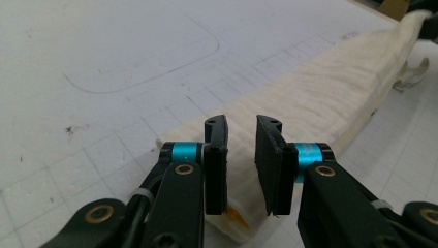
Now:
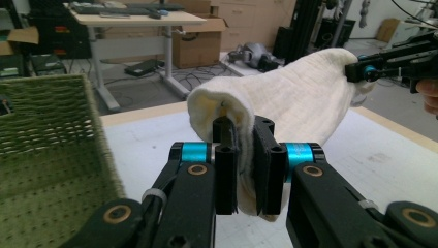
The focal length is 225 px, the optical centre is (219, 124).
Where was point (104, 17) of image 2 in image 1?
out of view
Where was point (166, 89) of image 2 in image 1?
out of view
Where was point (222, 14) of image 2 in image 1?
out of view
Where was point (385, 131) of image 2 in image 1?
[357, 9]
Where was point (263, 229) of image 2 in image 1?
hidden
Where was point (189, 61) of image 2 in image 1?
out of view
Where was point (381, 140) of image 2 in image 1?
[354, 18]
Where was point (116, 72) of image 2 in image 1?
out of view
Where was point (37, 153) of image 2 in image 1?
out of view
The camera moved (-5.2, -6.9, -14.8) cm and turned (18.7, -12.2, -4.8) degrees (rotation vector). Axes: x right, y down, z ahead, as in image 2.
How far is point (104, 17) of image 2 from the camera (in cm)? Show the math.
In image 1: out of view, so can't triangulate
Estimated depth ~ 131.5 cm
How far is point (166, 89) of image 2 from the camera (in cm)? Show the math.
In image 1: out of view, so can't triangulate
Estimated depth ~ 204.9 cm
